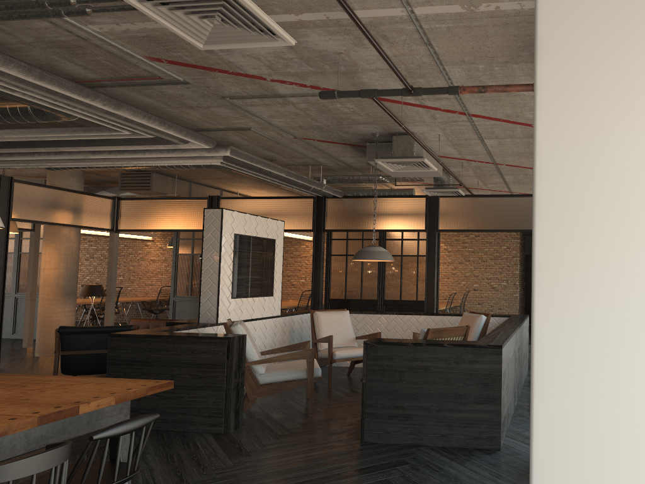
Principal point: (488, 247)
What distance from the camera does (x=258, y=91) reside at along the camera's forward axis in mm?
4953

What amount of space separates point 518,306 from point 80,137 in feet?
31.6

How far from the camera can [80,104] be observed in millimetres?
4222

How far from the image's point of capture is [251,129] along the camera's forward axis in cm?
623

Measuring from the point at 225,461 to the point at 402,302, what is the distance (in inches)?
233

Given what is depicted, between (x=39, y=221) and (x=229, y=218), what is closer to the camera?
(x=229, y=218)

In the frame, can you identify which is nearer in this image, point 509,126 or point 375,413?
point 375,413

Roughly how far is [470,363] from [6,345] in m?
10.4

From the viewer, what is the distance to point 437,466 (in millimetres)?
3779

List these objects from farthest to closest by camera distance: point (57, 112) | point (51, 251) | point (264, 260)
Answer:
point (51, 251) → point (264, 260) → point (57, 112)

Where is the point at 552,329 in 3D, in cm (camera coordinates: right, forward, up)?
(10, 82, -13)

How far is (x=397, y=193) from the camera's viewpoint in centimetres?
951

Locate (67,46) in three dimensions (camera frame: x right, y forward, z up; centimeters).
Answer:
(-325, 404, 154)

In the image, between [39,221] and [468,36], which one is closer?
[468,36]

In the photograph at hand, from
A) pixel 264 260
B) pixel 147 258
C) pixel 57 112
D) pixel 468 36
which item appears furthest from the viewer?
pixel 147 258

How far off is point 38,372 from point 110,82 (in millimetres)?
4846

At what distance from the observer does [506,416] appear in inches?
181

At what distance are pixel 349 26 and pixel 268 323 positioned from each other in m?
4.48

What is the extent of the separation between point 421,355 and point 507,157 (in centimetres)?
398

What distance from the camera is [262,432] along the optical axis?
179 inches

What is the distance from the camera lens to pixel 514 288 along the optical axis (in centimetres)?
1318

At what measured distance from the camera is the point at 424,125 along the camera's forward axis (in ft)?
19.7

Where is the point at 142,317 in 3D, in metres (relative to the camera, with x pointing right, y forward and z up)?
(-9.49, 14.39, -1.94)
